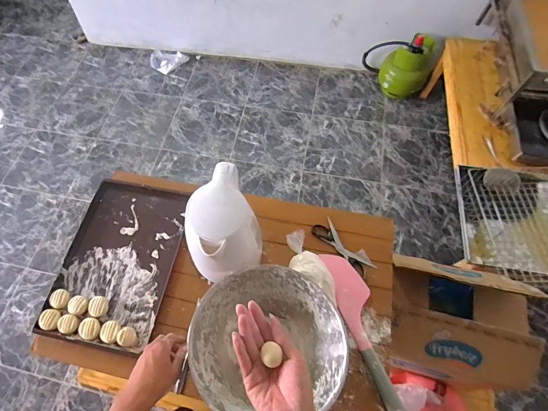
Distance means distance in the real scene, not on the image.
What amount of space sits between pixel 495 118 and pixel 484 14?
1.808 feet

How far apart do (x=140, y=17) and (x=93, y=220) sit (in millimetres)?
1785

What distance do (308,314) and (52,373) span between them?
1.231 metres

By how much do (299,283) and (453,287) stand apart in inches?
19.29

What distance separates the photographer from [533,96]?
4.433 feet

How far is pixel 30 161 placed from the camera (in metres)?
1.707

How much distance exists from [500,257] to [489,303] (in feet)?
1.113

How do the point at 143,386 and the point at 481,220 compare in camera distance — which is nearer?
the point at 143,386

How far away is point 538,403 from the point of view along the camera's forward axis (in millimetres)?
1309

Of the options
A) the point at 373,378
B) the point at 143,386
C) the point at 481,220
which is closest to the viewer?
the point at 143,386

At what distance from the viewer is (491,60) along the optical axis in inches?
63.02

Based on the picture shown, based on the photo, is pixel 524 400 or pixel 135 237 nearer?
pixel 135 237

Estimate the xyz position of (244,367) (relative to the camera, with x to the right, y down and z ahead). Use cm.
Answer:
(-3.9, 20.5, 42.1)

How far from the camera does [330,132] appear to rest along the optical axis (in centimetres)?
184.6

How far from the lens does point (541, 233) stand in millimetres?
1208

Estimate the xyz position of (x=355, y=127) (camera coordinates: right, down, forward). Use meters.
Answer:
(0.424, -0.416, 1.845)

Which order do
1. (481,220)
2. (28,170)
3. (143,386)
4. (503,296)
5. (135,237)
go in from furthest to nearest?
(28,170), (481,220), (503,296), (135,237), (143,386)

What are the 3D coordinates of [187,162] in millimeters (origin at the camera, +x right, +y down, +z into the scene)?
(-459, -224, 1708)

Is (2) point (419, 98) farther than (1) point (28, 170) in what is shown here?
Yes

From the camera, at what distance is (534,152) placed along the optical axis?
4.400 ft

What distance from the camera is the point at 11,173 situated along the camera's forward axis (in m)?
1.661

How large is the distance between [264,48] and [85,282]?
5.927 feet

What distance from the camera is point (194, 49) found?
209.4 centimetres
